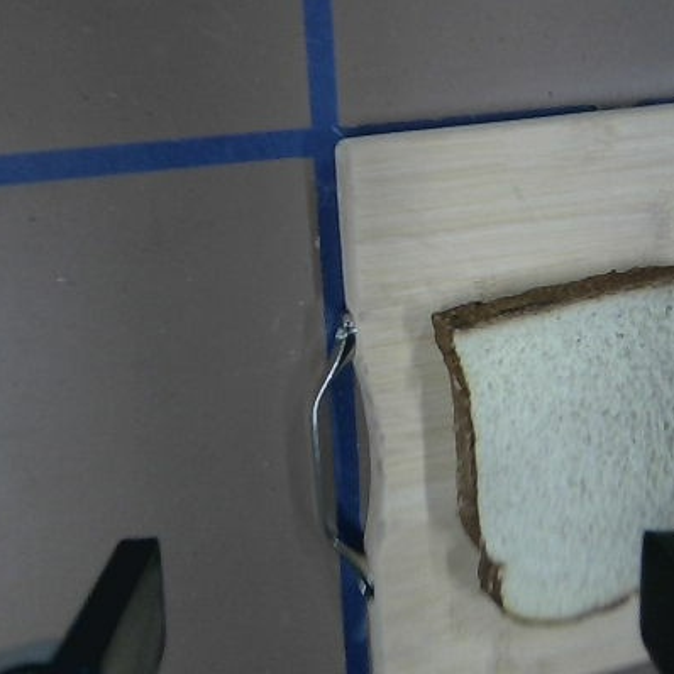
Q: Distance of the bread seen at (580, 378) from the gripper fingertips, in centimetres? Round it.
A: 16 cm from the fingertips.
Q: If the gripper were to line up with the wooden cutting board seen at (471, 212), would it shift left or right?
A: It's right for the wooden cutting board seen at (471, 212).
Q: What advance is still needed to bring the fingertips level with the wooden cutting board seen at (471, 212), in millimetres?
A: Close to 131 mm.
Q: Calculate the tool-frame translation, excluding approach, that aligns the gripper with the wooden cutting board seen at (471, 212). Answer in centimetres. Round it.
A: The alignment correction needed for the wooden cutting board seen at (471, 212) in the gripper frame is 4 cm to the right and 6 cm up.
